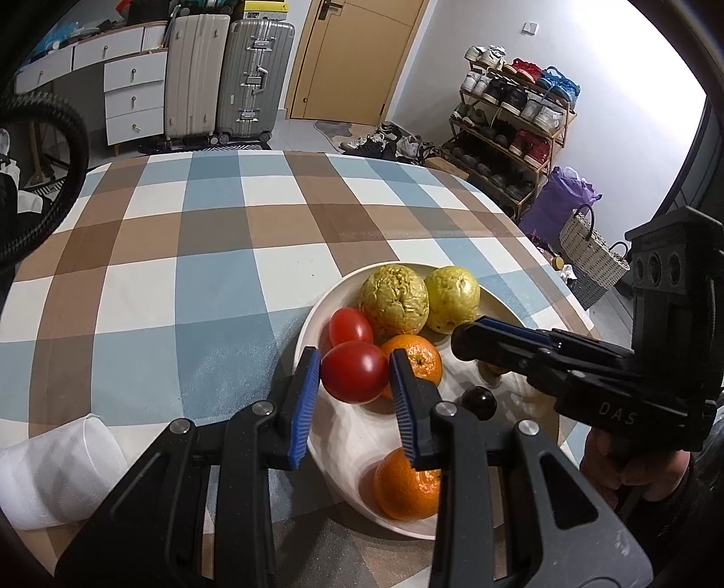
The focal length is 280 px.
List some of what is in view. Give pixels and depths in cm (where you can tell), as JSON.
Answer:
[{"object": "orange", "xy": [419, 362]}, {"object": "table", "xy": [217, 253], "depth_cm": 20.4}, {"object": "plate", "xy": [312, 326], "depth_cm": 15.6}]

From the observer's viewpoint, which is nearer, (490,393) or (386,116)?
(490,393)

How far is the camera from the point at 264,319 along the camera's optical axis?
0.586 feet

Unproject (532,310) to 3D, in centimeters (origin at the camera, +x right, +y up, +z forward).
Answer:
(20.9, -3.1, 27.6)

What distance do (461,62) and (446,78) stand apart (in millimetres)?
195

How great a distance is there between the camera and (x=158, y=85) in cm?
85.1

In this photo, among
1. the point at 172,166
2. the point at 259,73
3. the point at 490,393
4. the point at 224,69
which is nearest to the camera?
the point at 490,393

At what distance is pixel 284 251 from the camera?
8.98 inches

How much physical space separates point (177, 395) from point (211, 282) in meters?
0.088

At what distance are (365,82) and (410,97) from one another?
16.86 inches

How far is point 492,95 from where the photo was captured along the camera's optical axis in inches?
44.25

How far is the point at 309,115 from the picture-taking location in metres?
1.945

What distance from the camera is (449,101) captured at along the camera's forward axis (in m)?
1.713

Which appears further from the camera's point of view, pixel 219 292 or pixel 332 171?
pixel 332 171

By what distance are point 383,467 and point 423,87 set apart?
2.533m

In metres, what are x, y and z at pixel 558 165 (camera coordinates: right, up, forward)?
(1.193, 0.691, 1.188)

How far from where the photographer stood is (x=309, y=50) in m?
1.475

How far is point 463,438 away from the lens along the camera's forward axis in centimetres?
6.5
